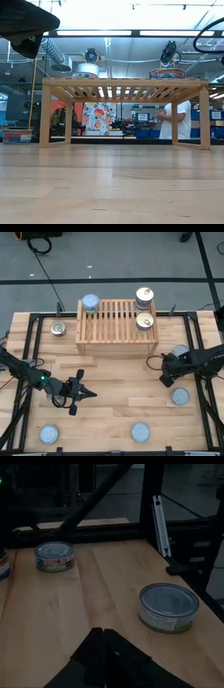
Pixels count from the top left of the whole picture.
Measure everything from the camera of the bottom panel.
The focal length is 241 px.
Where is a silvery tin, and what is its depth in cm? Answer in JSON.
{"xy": [167, 606], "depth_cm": 34.3}
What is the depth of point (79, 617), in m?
0.376
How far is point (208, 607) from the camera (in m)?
0.390
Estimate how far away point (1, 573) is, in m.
0.471
